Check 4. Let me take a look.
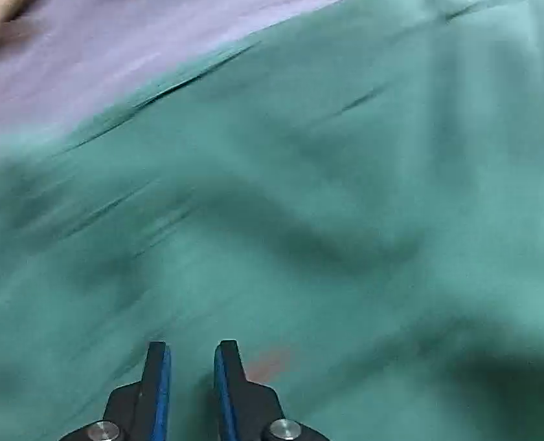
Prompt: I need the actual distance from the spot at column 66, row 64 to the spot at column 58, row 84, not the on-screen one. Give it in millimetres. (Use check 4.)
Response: That's roughly 29 millimetres.

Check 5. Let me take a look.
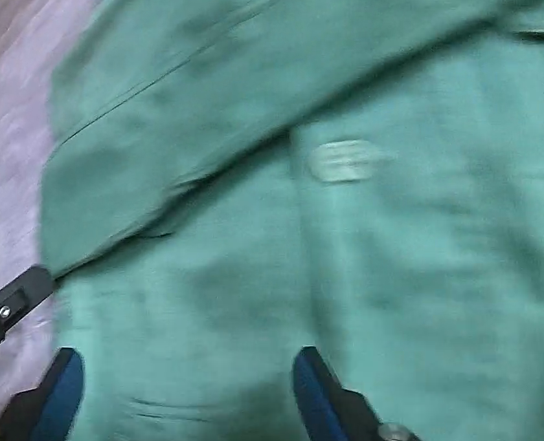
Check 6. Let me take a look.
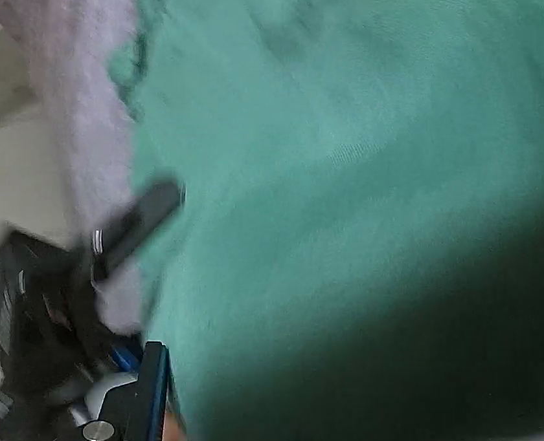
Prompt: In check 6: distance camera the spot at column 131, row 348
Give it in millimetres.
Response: Somewhere near 170 millimetres.

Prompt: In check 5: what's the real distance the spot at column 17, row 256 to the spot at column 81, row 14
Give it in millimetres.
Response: I get 263 millimetres.

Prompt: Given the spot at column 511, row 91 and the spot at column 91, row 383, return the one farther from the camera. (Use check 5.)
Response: My answer is the spot at column 91, row 383.

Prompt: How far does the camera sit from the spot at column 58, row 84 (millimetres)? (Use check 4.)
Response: It's about 330 millimetres away.

